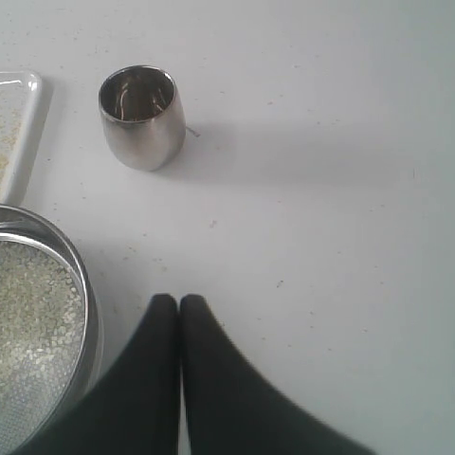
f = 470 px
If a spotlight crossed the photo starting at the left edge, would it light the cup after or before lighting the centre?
before
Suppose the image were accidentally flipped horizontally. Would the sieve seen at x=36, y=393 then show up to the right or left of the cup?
right
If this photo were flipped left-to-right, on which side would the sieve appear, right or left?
right
